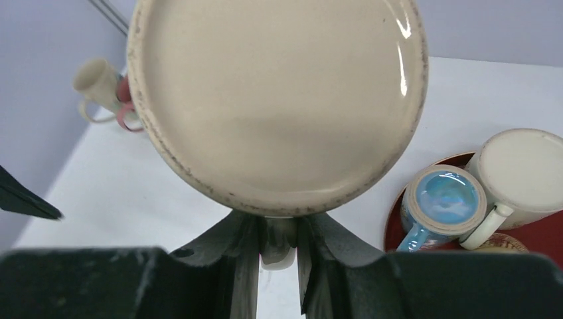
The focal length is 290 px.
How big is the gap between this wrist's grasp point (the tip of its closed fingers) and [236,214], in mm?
47

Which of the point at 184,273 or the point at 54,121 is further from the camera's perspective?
the point at 54,121

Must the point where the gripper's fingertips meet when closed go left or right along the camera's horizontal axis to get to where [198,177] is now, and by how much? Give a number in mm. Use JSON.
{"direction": "left", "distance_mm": 21}

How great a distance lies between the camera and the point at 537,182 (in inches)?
12.04

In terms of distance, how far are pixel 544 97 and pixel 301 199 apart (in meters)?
0.56

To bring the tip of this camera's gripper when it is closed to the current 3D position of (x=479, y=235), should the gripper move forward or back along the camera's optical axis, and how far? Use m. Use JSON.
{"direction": "forward", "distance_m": 0.178}

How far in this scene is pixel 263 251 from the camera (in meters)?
0.12

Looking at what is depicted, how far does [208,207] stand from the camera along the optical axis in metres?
0.54

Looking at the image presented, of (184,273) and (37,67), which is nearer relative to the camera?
(184,273)

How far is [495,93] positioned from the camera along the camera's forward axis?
471 mm

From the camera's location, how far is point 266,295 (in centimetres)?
45.1

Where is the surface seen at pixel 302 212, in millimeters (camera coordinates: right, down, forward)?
(7, 16, 84)

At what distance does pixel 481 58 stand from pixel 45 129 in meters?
0.98

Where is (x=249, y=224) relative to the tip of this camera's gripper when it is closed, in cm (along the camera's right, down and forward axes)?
(-0.9, 0.4, -5.3)

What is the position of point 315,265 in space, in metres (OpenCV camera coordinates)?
(0.010, 0.030, 0.079)

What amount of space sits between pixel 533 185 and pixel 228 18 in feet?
1.23

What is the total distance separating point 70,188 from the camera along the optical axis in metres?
0.68

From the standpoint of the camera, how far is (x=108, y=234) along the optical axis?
23.20 inches

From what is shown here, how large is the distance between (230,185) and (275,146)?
0.02 metres

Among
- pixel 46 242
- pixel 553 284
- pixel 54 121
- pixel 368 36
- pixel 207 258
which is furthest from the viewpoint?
pixel 54 121

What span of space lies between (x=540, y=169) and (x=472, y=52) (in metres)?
0.28

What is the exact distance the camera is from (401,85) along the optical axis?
8.5 cm

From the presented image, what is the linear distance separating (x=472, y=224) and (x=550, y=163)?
0.11 m

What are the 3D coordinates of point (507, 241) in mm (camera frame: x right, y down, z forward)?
(313, 113, 380)

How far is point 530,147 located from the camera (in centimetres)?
32.3

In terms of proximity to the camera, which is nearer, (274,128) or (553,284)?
(553,284)

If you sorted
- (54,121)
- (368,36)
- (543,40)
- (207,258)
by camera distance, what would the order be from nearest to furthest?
(207,258) → (368,36) → (543,40) → (54,121)
